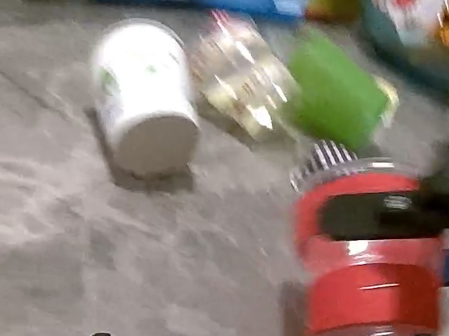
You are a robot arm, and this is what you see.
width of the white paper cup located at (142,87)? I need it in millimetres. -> Roughly 58 mm.
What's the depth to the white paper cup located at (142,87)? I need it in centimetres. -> Roughly 26.7 cm.
